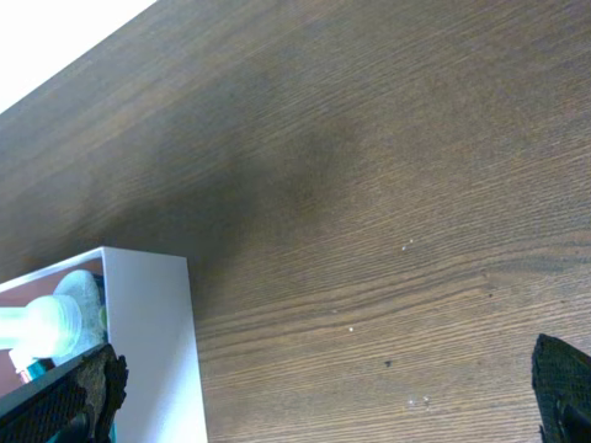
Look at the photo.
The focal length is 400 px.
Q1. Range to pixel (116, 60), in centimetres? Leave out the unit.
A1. 50.2

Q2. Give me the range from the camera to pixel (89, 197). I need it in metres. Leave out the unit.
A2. 0.479

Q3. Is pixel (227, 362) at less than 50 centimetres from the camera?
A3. yes

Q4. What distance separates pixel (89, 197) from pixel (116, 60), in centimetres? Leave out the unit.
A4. 17.4

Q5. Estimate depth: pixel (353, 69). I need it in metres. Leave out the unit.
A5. 0.343

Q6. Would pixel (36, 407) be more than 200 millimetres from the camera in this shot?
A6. no

